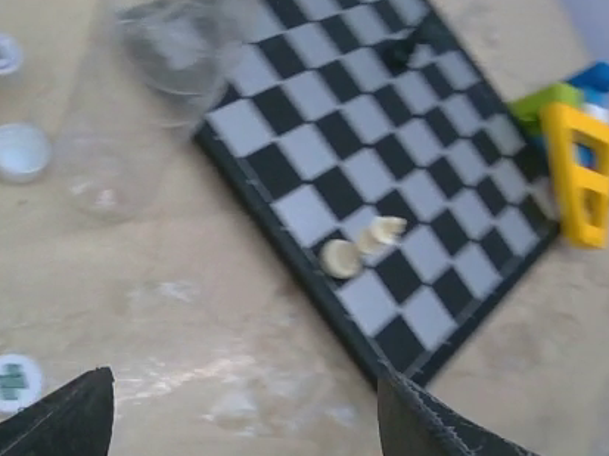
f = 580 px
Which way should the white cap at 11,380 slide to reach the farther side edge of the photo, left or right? right
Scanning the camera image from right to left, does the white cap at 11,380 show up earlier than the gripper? no
